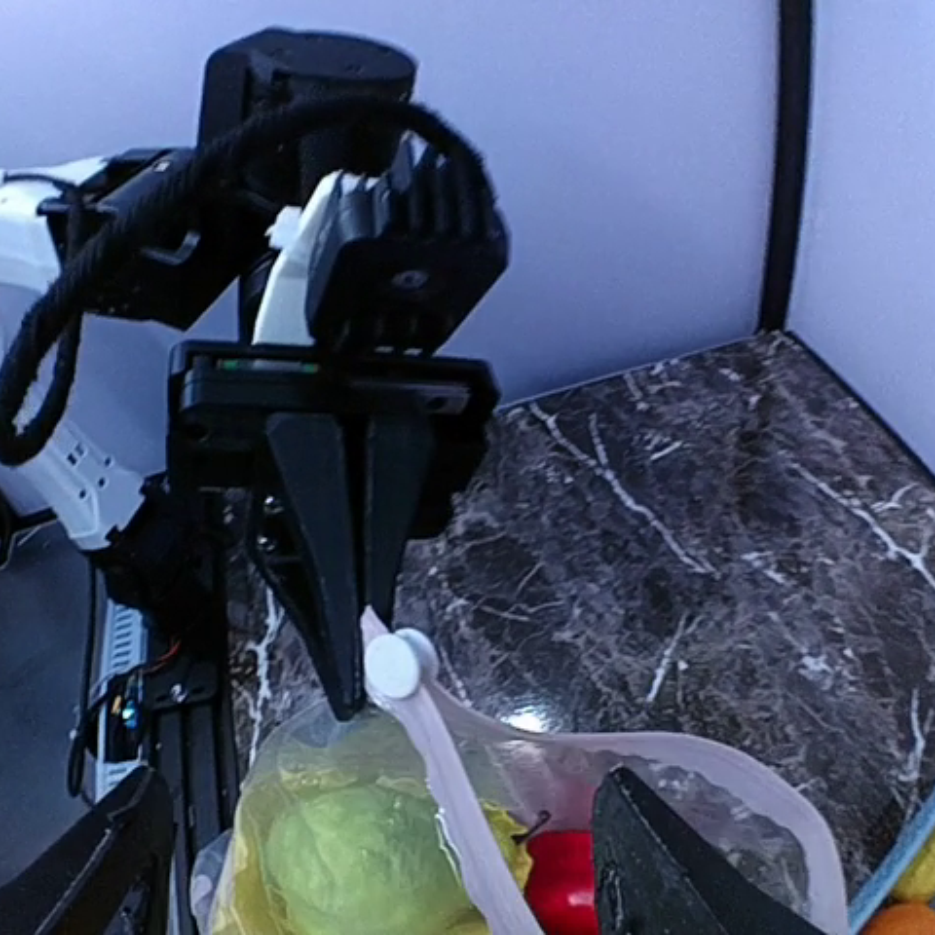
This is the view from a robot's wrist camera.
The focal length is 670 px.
forward reach from the fingertips to the red pepper located at <561, 877> - 2.6 inches.
left/right shift for the red pepper located at <561, 877> - Right: 2.7 inches.
Cam view up-or-down from the gripper's centerline for the red pepper located at <561, 877> - Down.
